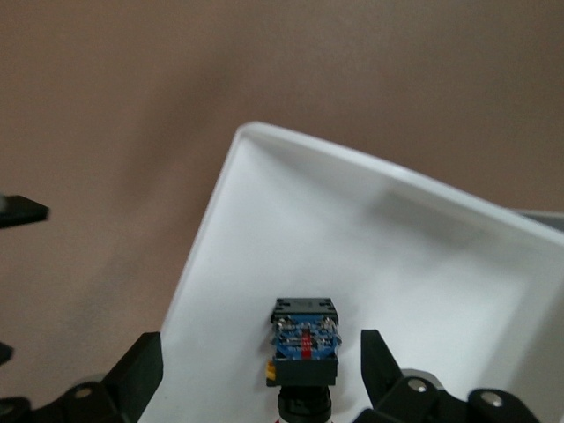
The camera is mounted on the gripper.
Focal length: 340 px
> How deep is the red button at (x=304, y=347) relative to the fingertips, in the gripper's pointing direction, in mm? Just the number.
16
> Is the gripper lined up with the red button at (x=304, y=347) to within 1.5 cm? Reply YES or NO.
NO
